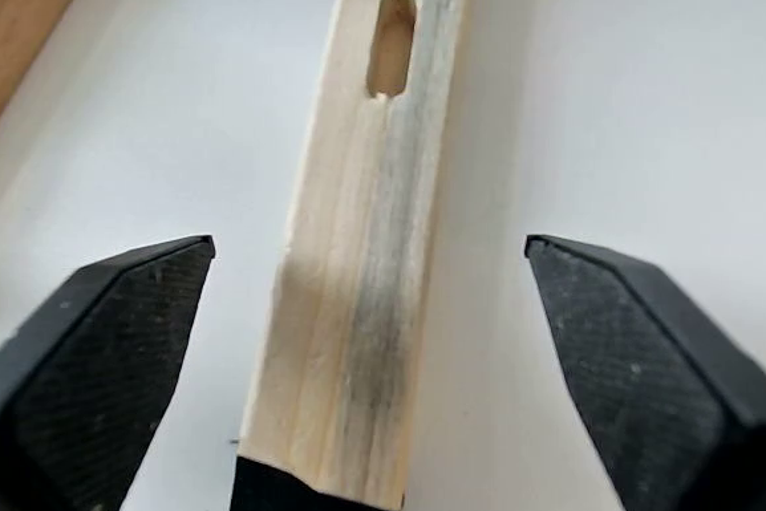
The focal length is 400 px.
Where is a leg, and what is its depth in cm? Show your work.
Pixel: (377, 187)
Edges: (297, 179), (434, 197)
Apparent size = sqrt((434 - 297)^2 + (197 - 179)^2) = 138 px
Real size: about 3.7 cm
Distance = focal length * real size / apparent size = 400 * 3.7 / 138 = 10.7 cm
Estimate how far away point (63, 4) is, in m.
0.177
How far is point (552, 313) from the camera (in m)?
0.087
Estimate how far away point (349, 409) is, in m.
0.093
